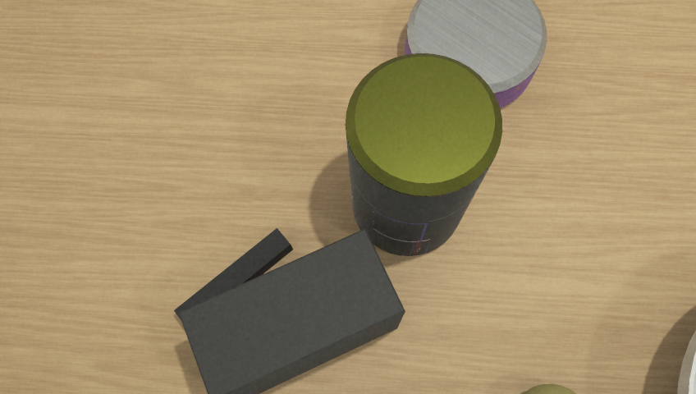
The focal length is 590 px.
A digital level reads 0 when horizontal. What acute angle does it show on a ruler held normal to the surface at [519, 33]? Roughly 90°
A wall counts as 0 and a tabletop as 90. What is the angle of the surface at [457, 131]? Roughly 90°
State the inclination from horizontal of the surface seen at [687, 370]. Roughly 83°
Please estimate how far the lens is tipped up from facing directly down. Roughly 18°
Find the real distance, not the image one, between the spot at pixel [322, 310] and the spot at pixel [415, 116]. Roughly 95 millimetres
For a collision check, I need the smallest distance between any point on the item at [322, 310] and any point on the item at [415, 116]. Roughly 11 millimetres
